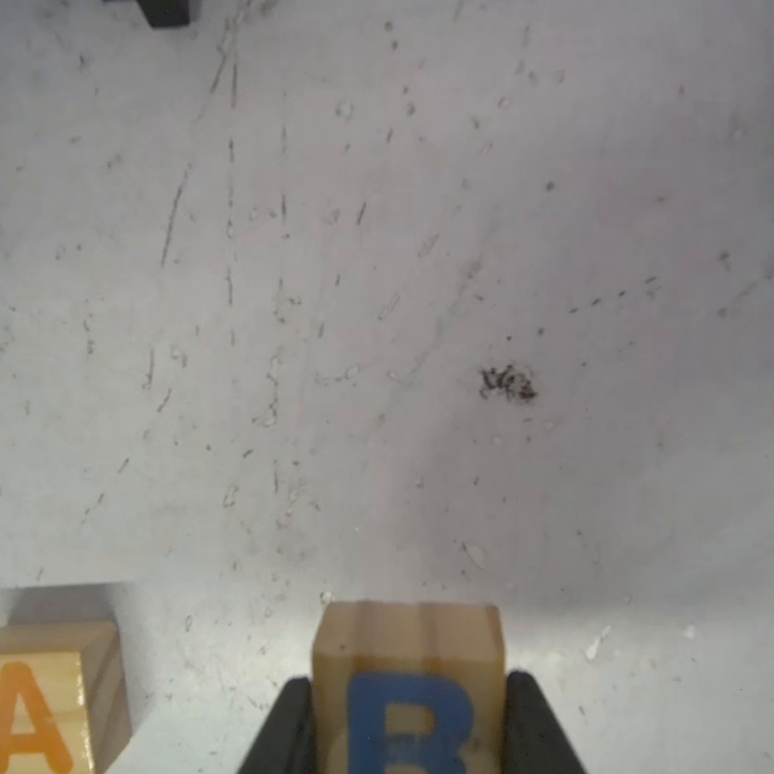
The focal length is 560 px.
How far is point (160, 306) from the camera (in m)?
0.130
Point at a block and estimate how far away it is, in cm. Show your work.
Position in the image: (410, 664)
Opposite edges: (315, 717), (503, 721)
Apparent span = sqrt((503 - 315)^2 + (721 - 717)^2) = 188 px
Actual span ≈ 2.8 cm
Depth = focal length * actual span / apparent span = 560 * 2.8 / 188 = 8.3 cm
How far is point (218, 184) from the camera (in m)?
0.127
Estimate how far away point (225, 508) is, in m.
0.132
